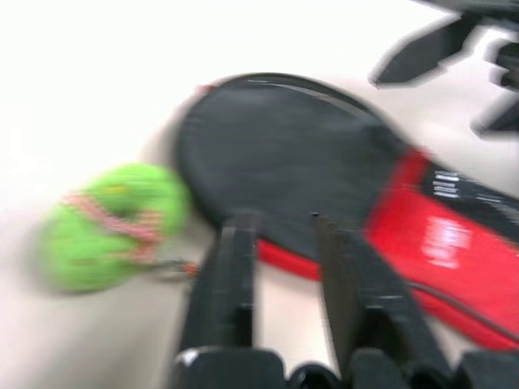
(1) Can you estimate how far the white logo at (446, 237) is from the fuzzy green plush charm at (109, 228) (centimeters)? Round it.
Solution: Approx. 19 cm.
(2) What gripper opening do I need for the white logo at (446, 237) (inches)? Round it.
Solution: Approx. 1 in.
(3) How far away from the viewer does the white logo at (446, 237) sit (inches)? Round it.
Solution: Approx. 7 in.
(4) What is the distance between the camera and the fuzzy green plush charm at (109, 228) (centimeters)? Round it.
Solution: Approx. 16 cm.
